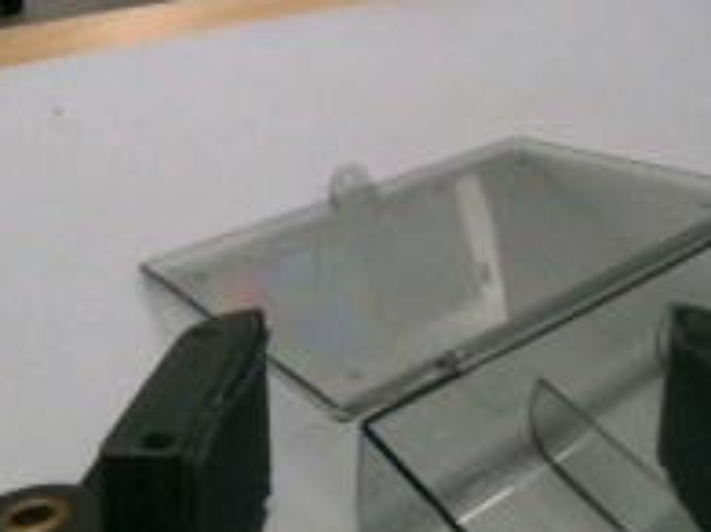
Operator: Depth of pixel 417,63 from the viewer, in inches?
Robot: About 16.9 in.
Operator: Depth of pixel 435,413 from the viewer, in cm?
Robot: About 18.9 cm.
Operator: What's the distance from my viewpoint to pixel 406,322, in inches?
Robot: About 10.4 in.
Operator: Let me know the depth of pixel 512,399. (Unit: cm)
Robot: About 21.1 cm.
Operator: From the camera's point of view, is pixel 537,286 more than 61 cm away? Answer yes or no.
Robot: No.
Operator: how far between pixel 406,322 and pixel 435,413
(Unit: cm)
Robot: About 7.7 cm.
